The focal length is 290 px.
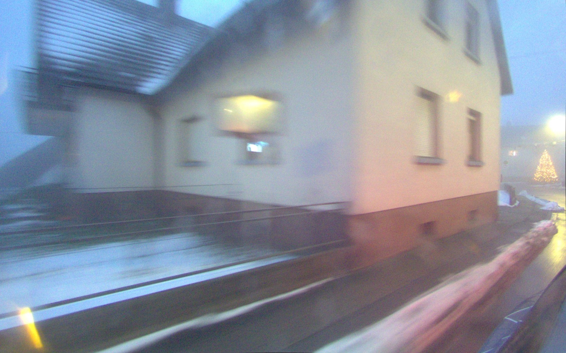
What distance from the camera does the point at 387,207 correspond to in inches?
190

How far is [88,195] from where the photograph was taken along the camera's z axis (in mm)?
9357

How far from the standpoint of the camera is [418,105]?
18.2 ft

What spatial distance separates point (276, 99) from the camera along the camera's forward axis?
344 centimetres

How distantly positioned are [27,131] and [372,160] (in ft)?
57.6

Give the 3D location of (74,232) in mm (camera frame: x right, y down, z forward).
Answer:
(-5756, 1604, 8237)

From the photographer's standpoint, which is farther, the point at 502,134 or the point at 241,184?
the point at 502,134

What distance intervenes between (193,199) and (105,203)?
3.33 meters

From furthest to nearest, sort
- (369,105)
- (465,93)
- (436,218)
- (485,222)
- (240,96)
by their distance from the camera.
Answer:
(485,222), (465,93), (436,218), (369,105), (240,96)

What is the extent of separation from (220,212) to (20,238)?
17.7ft

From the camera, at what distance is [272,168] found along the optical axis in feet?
19.3

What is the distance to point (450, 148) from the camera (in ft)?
21.6

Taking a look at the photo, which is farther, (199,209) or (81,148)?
(81,148)

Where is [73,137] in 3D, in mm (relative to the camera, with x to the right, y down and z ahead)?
(-6384, -1077, 9097)

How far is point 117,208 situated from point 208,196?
3991 mm

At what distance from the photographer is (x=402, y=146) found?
517 centimetres

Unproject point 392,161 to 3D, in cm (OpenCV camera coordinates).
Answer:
(191, -19, 493)

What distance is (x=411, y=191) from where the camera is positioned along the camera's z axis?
539 cm

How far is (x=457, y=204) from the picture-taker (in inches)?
273

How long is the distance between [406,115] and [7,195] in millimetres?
18278

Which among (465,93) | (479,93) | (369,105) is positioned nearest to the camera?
(369,105)

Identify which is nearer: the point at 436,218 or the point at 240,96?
the point at 240,96

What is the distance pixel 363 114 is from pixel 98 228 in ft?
28.0
